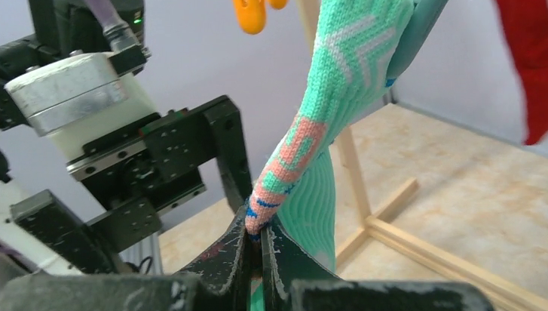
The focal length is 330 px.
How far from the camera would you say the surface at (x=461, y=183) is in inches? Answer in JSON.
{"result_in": 23.1}

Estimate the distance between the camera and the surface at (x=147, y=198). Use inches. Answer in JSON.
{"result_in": 9.1}

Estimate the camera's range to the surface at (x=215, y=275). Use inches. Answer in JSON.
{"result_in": 2.9}

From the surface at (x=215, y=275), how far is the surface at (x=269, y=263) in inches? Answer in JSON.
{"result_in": 0.7}

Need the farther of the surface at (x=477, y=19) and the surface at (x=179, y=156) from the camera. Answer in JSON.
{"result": "surface at (x=477, y=19)"}

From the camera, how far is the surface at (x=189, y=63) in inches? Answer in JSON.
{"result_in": 28.6}

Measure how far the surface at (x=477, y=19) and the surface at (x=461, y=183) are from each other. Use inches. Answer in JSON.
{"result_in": 11.8}

